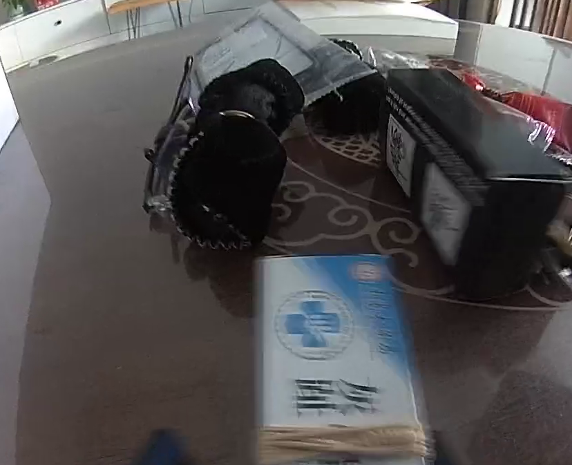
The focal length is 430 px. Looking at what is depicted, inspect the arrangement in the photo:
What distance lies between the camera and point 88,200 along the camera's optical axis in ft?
0.732

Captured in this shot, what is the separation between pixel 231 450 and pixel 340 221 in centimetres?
11.6

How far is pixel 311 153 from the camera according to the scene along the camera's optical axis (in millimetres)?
247

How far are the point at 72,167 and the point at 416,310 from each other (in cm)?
22.5

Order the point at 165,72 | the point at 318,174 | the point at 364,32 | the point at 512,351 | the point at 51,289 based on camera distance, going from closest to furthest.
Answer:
the point at 512,351
the point at 51,289
the point at 318,174
the point at 165,72
the point at 364,32

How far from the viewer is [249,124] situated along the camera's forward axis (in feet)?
0.576

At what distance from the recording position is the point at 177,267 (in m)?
0.179

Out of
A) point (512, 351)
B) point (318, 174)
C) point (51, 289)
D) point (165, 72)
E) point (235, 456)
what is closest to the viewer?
point (235, 456)

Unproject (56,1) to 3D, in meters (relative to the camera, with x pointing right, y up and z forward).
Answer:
(-1.433, 1.575, 2.172)

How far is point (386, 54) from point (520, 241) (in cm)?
20.2

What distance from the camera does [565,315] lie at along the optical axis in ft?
0.507

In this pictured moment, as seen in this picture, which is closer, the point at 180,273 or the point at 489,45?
the point at 180,273

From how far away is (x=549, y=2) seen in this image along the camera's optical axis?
1.770m

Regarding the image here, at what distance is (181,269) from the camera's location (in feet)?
0.586

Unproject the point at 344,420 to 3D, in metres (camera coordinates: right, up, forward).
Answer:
(0.014, -0.045, 0.096)

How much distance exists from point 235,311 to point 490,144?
11.5 centimetres

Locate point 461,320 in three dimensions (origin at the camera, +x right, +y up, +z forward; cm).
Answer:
(6.8, -3.2, 15.4)

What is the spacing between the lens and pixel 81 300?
16.7cm

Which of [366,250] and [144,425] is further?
[366,250]

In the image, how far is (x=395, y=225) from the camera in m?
0.197

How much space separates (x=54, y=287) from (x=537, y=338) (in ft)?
0.685

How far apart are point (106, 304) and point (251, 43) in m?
0.250

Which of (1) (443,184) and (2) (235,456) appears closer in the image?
(2) (235,456)
